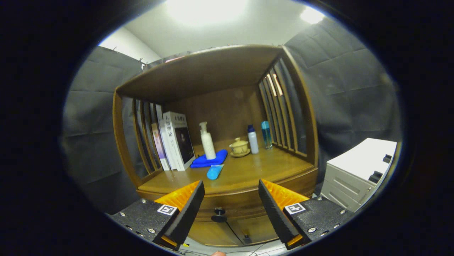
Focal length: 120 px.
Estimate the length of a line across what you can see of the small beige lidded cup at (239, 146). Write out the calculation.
Actual size ≈ 7.6 cm
Edge pixels: (230, 149), (248, 145)
Size in pixels = √((248 - 230)² + (149 - 145)²) = 18 px
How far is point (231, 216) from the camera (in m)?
0.227
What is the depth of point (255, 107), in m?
0.569
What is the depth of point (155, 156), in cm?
41.0
